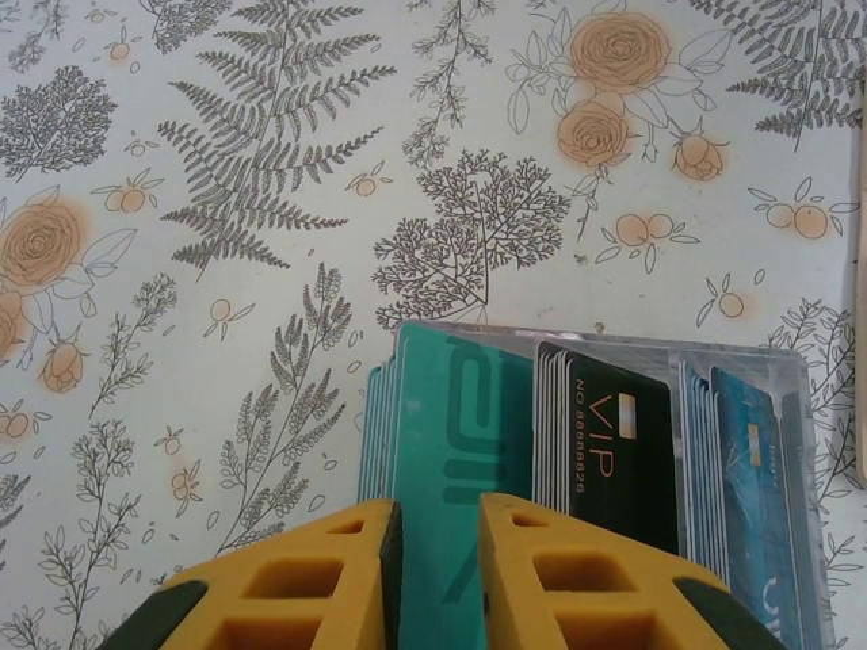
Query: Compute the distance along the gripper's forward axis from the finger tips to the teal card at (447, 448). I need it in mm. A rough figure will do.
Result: 27 millimeters
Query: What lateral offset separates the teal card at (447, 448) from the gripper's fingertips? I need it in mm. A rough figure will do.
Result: Right 2 millimeters
